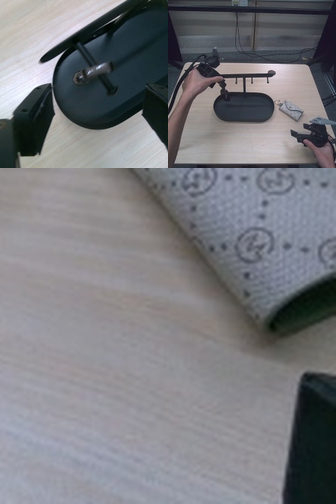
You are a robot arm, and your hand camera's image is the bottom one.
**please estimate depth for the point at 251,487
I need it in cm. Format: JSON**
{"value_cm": 14.9}

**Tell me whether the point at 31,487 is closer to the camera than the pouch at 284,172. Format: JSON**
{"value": true}

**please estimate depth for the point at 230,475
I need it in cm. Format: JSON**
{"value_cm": 15.0}

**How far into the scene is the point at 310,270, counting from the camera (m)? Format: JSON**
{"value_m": 0.158}

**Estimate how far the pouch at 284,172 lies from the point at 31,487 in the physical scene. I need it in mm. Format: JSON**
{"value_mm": 97}

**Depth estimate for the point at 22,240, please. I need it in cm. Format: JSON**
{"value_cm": 18.6}

